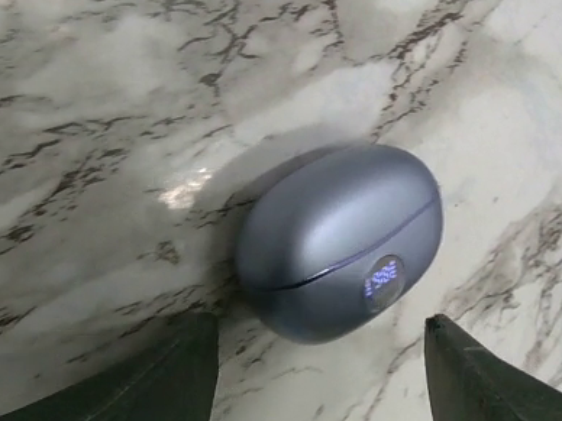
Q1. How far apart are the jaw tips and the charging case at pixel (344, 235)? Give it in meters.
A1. 0.027

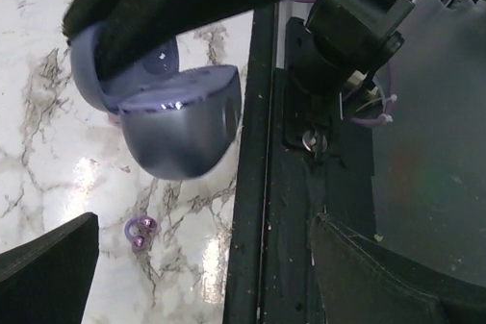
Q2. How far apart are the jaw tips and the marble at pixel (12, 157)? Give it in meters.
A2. 0.256

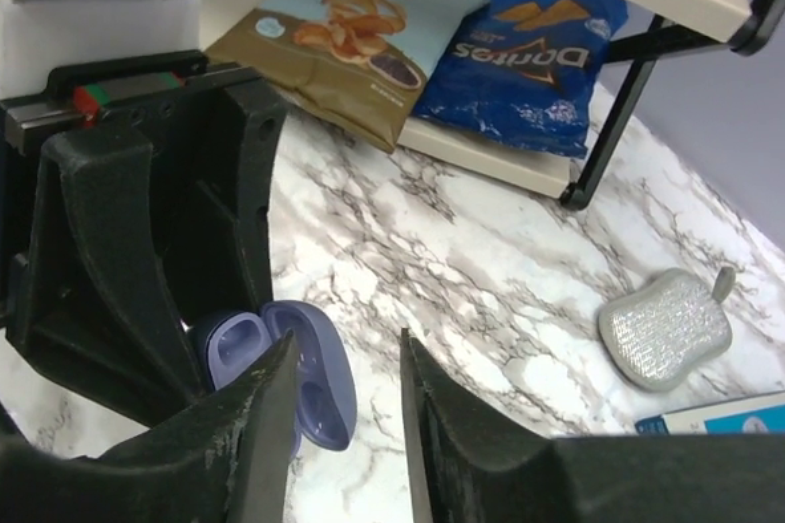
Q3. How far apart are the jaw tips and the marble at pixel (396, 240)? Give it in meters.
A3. 0.330

